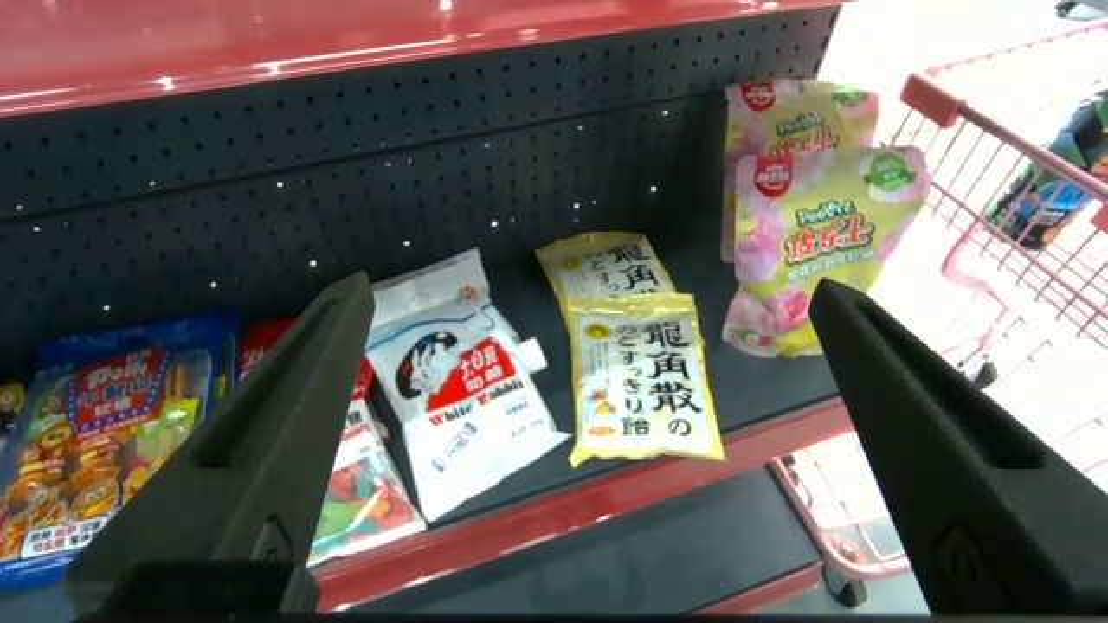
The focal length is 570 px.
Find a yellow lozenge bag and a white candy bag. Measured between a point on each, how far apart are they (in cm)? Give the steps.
Yellow lozenge bag: pixel (641, 371), depth ≈ 53.0 cm
White candy bag: pixel (447, 357), depth ≈ 51.2 cm
Difference across the image ≈ 17.7 cm
Depth difference = 53.0 − 51.2 = 1.8 cm
Total distance = √(difference across the image² + depth difference²) = √(17.7² + 1.8²) = 17.8 cm
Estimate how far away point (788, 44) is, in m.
0.593
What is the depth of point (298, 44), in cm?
16.1
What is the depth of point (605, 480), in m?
0.488
